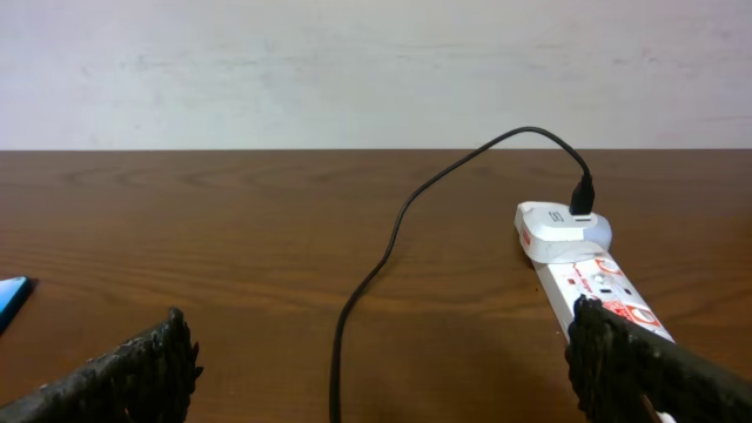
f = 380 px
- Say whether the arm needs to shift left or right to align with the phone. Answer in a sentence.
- Relative to the gripper, the phone is on the left.
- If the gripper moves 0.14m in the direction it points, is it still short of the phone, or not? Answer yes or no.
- Yes
